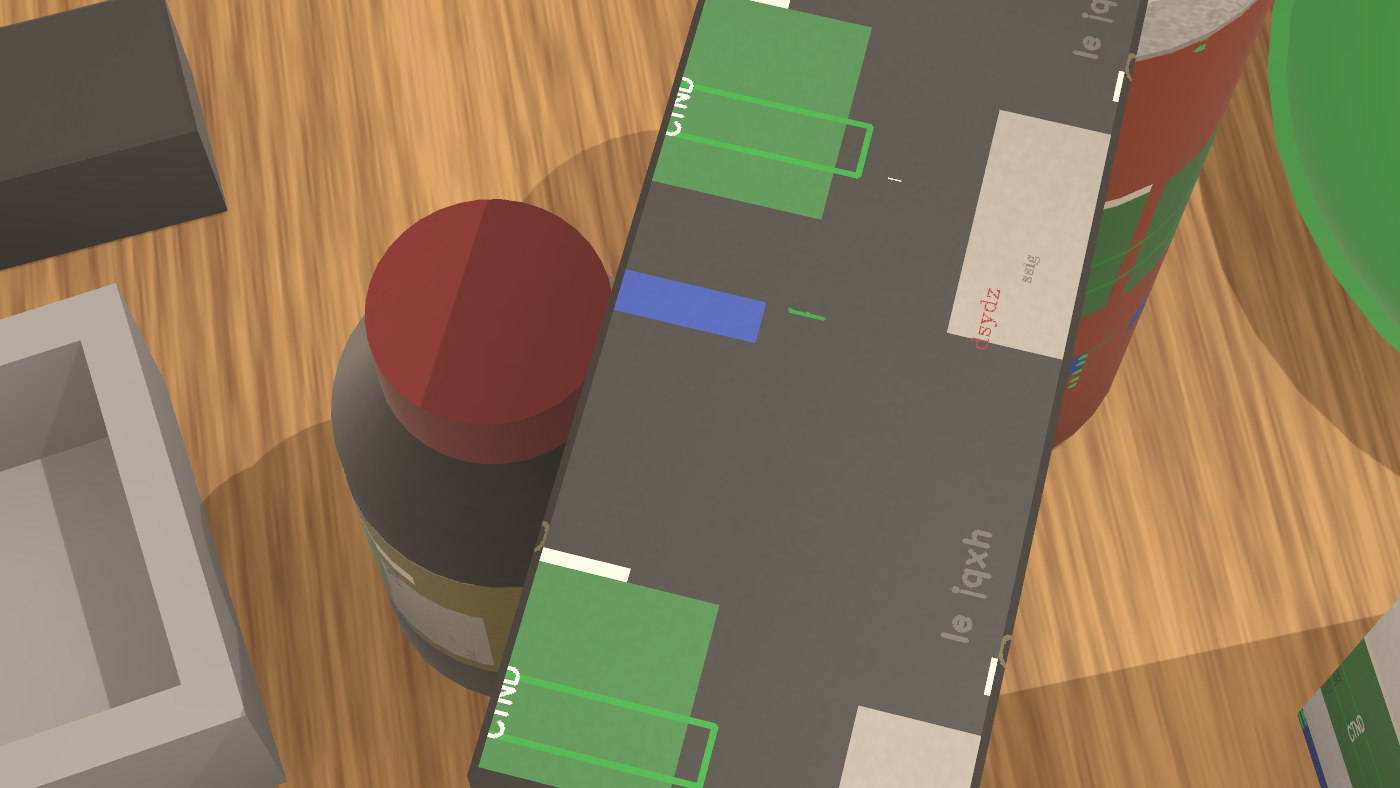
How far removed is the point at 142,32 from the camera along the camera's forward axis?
384 millimetres

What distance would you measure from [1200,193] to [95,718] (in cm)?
19.7

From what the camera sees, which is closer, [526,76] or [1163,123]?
[1163,123]

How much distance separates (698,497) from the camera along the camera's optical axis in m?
0.211

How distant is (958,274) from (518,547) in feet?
0.353

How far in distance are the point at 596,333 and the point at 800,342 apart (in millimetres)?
81

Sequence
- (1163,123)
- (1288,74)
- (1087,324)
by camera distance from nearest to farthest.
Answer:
(1163,123), (1087,324), (1288,74)

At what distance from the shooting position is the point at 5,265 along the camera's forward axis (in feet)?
1.307

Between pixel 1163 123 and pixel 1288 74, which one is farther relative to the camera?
pixel 1288 74

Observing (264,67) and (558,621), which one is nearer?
(558,621)

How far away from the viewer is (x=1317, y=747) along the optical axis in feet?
1.199

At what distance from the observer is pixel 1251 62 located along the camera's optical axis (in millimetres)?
417

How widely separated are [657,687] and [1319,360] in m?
0.220

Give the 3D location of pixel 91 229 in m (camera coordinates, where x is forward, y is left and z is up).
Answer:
(0.396, 0.098, 0.027)

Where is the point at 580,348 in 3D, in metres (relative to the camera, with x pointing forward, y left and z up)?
(0.294, 0.014, 0.005)

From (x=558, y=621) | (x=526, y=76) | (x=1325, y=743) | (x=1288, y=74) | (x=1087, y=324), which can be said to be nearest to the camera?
(x=558, y=621)

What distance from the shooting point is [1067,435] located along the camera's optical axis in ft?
1.257

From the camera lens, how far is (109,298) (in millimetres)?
357

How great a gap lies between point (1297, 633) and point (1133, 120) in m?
0.125

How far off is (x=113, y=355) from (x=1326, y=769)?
18.8cm

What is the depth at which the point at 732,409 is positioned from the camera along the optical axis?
0.214 m

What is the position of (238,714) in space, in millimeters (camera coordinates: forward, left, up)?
(333, 63, -44)

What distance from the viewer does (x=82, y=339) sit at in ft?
1.163
